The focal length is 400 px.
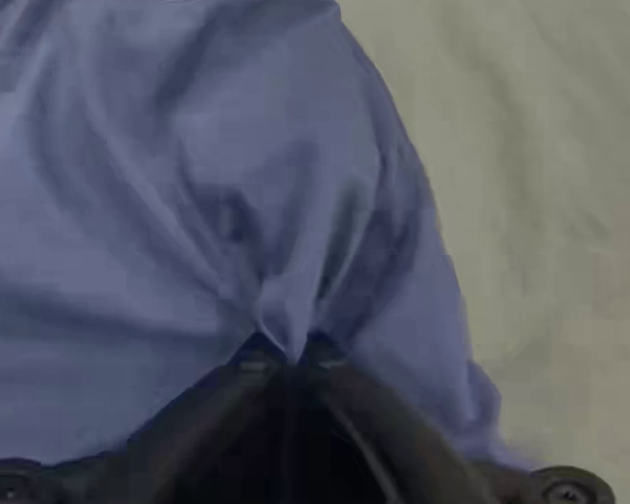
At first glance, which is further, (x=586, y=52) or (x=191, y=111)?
(x=586, y=52)

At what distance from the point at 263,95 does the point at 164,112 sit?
0.116 feet

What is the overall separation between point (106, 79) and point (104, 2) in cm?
4.4

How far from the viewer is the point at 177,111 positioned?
0.124 metres

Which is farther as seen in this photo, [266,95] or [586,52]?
[586,52]

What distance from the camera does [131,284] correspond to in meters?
0.124

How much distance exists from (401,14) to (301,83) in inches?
3.81

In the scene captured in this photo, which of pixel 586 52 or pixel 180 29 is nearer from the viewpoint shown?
pixel 180 29

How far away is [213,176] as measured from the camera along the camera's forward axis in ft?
0.393

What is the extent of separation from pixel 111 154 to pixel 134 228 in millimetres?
27

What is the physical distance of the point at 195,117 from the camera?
0.123 m

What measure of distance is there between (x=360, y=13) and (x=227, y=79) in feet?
0.317

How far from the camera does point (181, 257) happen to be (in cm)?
12.3

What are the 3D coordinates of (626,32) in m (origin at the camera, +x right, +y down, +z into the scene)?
(0.220, -0.134, 0.188)

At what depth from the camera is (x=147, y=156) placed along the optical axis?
12.1 cm

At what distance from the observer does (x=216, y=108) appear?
0.123 metres

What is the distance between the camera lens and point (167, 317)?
12.5 cm

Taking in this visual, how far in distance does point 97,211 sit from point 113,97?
0.137 feet

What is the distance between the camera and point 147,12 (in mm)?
128

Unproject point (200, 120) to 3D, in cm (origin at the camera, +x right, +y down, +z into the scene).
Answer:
(-3.8, -4.3, 12.2)

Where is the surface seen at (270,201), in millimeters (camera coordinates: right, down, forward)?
(-14, -15, 120)
